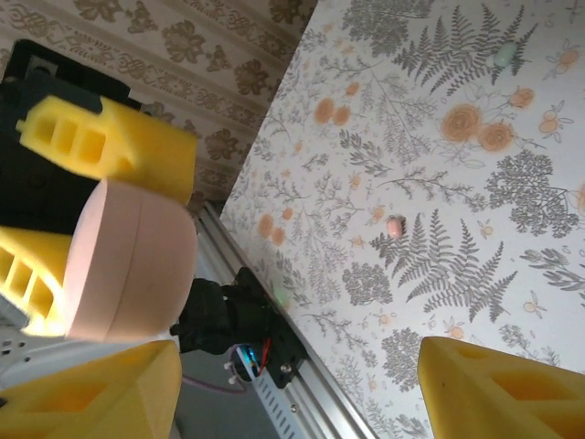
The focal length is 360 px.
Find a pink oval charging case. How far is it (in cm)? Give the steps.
Location: (132, 251)
Endpoints: (112, 341), (149, 191)
Span in the image = √((149 − 112)² + (341 − 191)²) = 154 px
Actual span ≈ 3.9 cm
Distance = focal length × actual span ÷ span in the image = 360 × 3.9 ÷ 154 = 9.1 cm
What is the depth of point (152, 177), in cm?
10.5
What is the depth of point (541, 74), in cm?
31.8
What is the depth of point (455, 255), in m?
0.35
